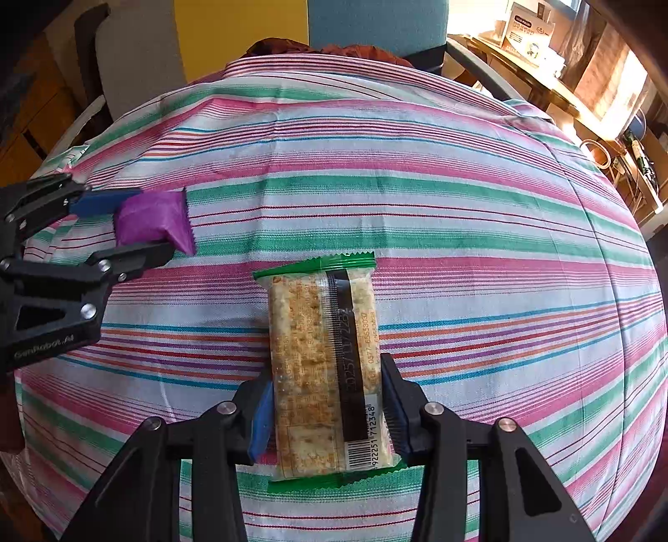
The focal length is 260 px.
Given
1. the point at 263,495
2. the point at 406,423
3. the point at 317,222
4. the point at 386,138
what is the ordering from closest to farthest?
the point at 406,423, the point at 263,495, the point at 317,222, the point at 386,138

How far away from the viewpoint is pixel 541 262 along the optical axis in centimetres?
14.3

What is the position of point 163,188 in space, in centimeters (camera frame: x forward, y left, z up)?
(16.6, 13.6, 8.5)

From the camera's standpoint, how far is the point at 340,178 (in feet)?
0.537

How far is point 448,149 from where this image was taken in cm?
17.8

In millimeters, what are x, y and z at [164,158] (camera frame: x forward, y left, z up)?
(175, 148, 121)

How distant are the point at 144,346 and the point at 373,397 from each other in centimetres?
13.4

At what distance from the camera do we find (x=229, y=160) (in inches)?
6.83

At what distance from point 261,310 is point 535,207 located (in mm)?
233

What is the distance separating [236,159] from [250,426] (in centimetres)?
18.6

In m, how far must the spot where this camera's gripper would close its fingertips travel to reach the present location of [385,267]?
0.060

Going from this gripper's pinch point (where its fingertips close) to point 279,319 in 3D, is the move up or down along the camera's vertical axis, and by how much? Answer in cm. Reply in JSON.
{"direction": "up", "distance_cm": 2.4}

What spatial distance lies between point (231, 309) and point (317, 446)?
0.276 ft

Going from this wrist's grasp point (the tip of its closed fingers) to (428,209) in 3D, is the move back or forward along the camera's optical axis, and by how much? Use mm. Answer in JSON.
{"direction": "forward", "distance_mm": 27}

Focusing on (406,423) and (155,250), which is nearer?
(406,423)

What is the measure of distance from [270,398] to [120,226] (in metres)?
0.133

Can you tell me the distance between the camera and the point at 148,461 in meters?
0.046

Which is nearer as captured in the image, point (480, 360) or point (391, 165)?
point (480, 360)

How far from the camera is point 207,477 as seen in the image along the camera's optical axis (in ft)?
0.153

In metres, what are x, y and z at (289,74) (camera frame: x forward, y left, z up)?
(0.180, 0.038, 0.211)

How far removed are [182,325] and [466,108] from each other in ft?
1.334

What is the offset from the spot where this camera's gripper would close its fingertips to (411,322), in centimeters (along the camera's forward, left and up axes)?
(0.2, -4.3, 2.0)

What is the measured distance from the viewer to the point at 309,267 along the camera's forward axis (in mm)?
118

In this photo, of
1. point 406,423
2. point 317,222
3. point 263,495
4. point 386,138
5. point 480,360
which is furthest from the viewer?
point 386,138

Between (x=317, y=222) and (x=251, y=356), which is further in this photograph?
(x=317, y=222)

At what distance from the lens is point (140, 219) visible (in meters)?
0.117

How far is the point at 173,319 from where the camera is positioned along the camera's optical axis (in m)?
0.131
